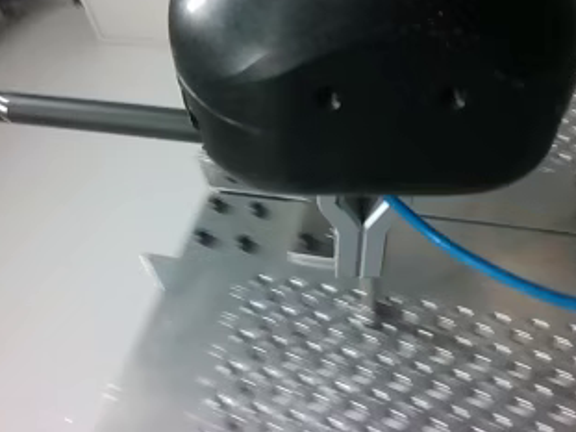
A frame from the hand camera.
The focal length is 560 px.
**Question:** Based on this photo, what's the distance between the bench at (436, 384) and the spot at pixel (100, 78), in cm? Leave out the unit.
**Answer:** 168.1

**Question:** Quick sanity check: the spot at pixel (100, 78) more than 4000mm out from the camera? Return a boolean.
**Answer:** False

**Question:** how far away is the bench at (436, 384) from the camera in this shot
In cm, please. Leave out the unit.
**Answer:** 29.2

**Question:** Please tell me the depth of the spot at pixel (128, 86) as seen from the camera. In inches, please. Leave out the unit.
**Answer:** 67.7

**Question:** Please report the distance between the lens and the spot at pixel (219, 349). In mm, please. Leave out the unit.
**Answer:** 323

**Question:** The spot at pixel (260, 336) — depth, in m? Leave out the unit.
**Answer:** 0.325

